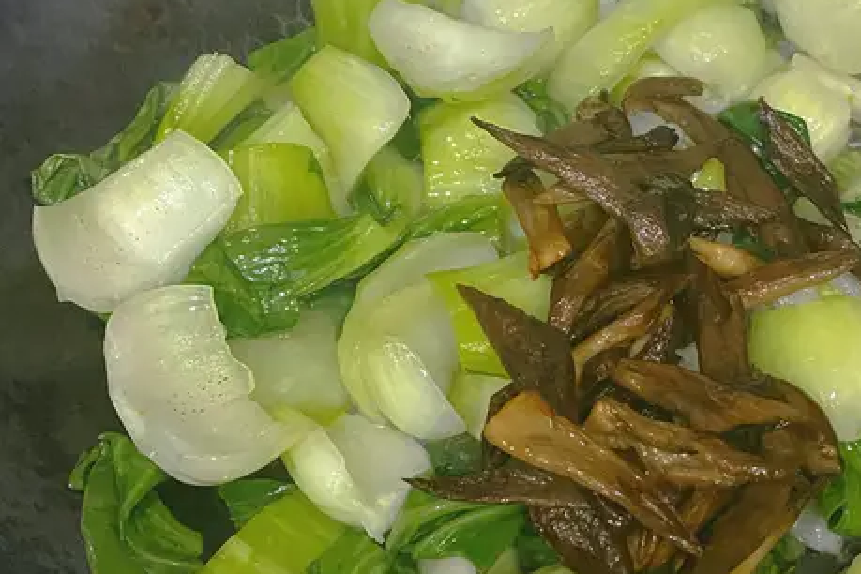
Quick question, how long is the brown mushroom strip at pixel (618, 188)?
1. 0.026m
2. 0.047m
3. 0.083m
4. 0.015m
2.
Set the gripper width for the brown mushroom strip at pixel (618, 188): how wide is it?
0.013m
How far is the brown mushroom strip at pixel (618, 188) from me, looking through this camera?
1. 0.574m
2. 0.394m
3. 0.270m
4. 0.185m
2.
